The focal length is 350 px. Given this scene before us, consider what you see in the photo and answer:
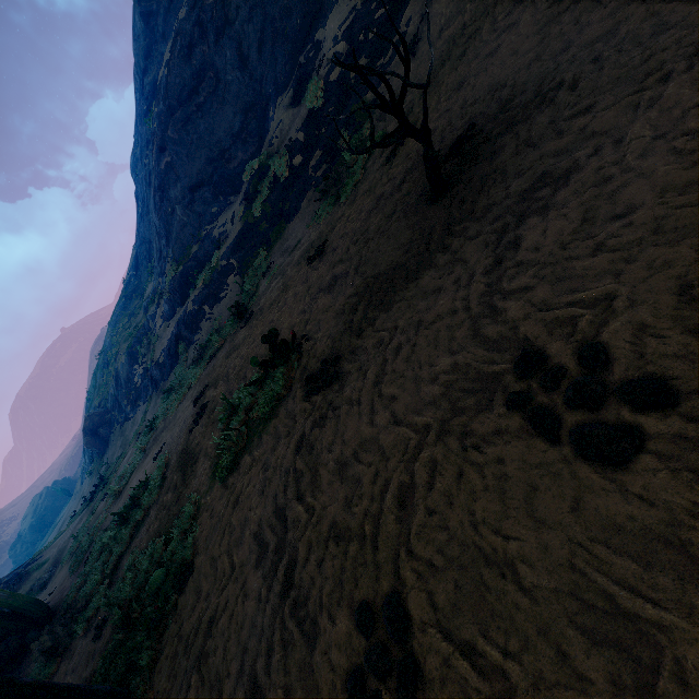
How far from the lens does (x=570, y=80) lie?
3541 mm

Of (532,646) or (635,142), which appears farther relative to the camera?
(635,142)

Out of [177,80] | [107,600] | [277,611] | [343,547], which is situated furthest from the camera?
[177,80]

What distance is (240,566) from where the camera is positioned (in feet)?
12.2

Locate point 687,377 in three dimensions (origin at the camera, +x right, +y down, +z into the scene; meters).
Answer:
(1.50, 0.12, 1.55)

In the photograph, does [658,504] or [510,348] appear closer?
[658,504]

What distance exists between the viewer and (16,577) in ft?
65.3

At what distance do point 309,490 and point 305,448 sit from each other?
1.85 ft

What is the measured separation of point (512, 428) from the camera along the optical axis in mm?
2076

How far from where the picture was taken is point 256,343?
28.9 ft

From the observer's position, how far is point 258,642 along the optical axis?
2.88m

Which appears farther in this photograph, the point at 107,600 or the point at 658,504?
the point at 107,600

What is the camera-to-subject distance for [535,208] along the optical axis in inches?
117

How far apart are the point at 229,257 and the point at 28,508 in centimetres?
8159

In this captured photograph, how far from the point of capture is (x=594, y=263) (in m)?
2.22

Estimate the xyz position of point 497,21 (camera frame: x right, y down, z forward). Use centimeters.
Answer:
(257, -569, 606)

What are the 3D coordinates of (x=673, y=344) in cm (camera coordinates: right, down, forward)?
(152, -2, 164)

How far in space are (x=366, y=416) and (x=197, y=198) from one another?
22140 millimetres

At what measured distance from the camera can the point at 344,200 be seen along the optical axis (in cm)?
923

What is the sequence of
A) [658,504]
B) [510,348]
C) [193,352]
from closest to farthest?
[658,504], [510,348], [193,352]

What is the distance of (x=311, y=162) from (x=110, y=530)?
13.6 metres

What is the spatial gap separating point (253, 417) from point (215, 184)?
19.1m

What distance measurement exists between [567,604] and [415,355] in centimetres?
204
